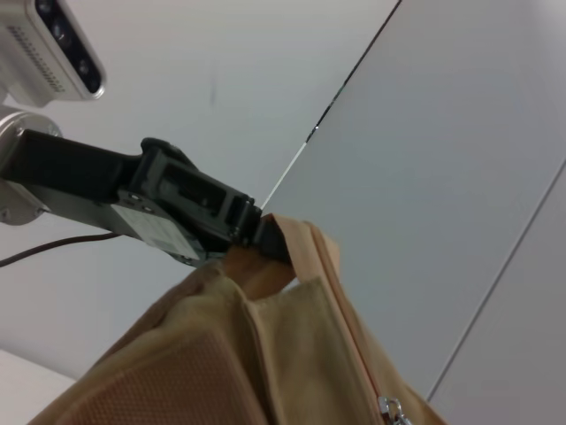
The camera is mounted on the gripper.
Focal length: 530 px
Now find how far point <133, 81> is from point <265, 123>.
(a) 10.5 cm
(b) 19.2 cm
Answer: (b) 19.2 cm
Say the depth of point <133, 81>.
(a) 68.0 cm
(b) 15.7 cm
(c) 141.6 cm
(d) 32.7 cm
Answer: (a) 68.0 cm
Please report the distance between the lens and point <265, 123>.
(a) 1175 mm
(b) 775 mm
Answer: (b) 775 mm
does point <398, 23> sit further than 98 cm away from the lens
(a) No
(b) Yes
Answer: (a) No
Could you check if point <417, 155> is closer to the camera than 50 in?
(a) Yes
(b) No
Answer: (a) Yes
